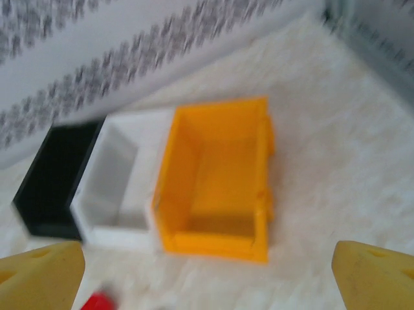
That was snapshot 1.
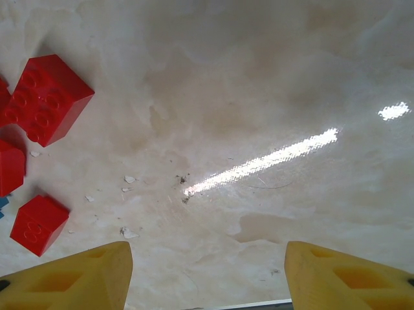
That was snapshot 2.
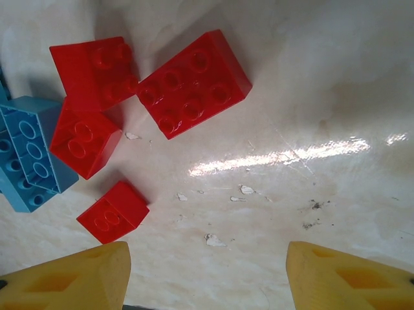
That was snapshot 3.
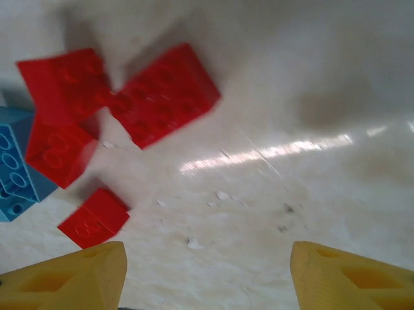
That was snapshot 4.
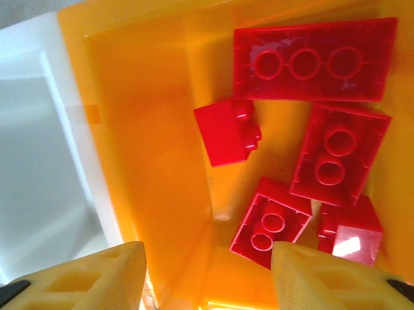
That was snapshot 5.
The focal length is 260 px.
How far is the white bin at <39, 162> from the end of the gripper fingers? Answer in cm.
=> ~15.6cm.
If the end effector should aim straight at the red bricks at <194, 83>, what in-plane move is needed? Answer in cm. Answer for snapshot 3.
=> Left 0.6cm, then up 5.3cm.
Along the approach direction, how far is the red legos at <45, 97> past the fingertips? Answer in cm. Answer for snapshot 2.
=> ~7.5cm.
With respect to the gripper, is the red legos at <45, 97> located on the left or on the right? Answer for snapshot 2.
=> Left.
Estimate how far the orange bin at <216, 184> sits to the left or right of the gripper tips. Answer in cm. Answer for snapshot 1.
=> Right 1.4cm.
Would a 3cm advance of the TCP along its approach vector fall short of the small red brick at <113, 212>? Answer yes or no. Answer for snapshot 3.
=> Yes.
